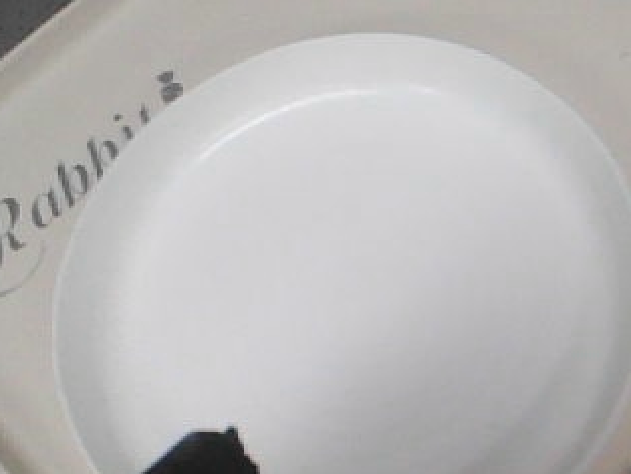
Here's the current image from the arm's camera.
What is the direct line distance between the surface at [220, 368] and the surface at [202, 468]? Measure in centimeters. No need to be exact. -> 22 centimeters
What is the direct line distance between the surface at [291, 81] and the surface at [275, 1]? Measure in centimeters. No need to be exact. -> 5 centimeters
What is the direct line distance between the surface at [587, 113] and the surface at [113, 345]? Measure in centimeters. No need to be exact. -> 18 centimeters
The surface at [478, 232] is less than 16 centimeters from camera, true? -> no
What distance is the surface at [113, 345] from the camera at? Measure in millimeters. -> 326 millimeters
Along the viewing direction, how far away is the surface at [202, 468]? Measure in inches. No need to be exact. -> 4 inches
